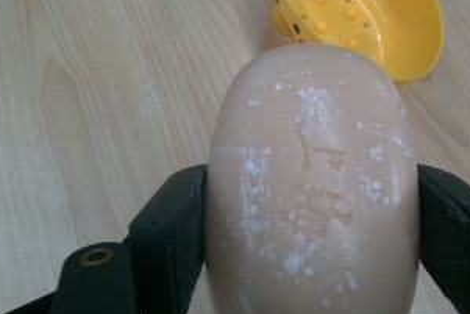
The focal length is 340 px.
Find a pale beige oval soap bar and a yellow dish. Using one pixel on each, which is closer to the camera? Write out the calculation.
Pale beige oval soap bar: at (311, 214), depth ≈ 7.5 cm
Yellow dish: at (380, 19), depth ≈ 20.2 cm
Compare the depths: 7.5 < 20.2
Closer: pale beige oval soap bar
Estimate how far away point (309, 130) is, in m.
0.080
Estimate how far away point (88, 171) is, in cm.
19.4
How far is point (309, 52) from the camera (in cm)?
9.0
